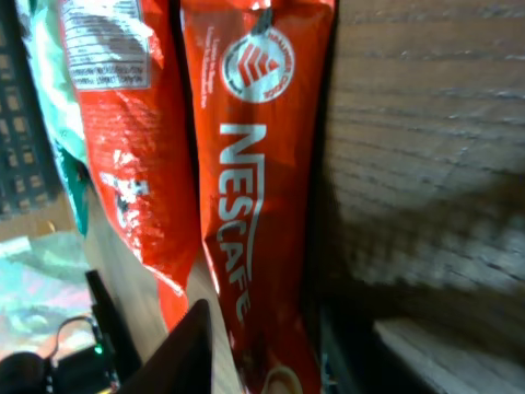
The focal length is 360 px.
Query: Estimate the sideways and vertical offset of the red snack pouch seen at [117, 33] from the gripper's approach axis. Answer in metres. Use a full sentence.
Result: The in-plane displacement from the gripper axis to the red snack pouch seen at [117, 33] amounts to 0.047 m to the left and 0.071 m up.
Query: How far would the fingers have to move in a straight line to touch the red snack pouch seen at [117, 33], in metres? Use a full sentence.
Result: From the end effector fingertips to the red snack pouch seen at [117, 33] it is 0.104 m.
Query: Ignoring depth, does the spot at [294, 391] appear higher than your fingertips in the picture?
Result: No.
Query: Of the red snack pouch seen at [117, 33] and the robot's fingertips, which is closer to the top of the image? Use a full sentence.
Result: The red snack pouch seen at [117, 33] is nearer the top of the image than the robot's fingertips.
